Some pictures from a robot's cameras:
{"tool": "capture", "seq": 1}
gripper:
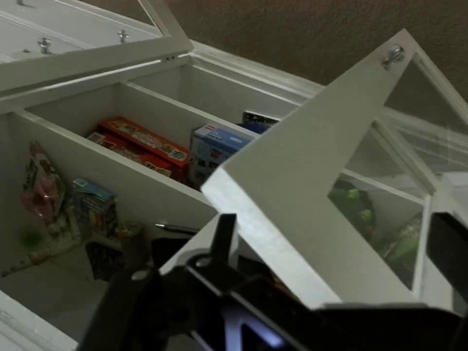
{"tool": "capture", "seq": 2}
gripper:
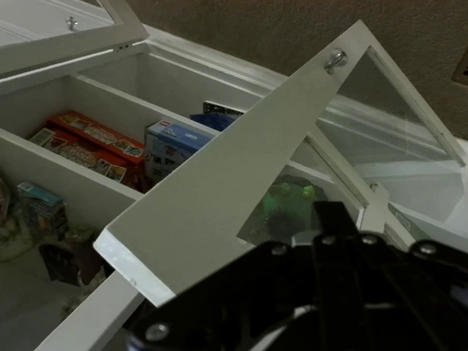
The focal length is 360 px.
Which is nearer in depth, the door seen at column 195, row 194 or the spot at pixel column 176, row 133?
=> door seen at column 195, row 194
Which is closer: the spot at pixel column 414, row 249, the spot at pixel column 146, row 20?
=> spot at pixel column 414, row 249
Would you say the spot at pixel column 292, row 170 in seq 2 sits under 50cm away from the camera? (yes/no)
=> Yes
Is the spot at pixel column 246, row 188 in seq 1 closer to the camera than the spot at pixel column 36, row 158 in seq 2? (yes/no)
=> Yes
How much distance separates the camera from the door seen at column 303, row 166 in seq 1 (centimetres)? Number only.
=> 23.2
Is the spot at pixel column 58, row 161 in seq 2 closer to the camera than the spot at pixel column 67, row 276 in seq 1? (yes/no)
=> Yes
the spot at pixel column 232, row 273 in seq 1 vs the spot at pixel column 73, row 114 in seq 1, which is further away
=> spot at pixel column 73, row 114 in seq 1
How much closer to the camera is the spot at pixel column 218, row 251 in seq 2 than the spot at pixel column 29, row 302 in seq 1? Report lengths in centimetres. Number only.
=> 61.0
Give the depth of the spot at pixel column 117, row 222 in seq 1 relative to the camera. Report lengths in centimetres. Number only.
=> 73.6
